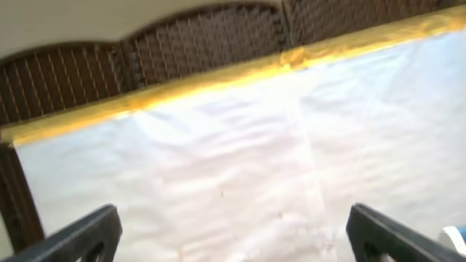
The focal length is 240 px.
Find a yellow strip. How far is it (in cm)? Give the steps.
Pixel: (357, 44)
Endpoints: (231, 66), (236, 86)
Size in pixels = sqrt((236 - 231)^2 + (86 - 66)^2) = 21 px
Real size ≈ 6.1 cm
Distance from the camera = focal length * real size / size in pixels = 240 * 6.1 / 21 = 69.7 cm
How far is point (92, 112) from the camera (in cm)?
70.6
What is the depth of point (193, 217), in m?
0.74
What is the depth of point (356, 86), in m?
0.72
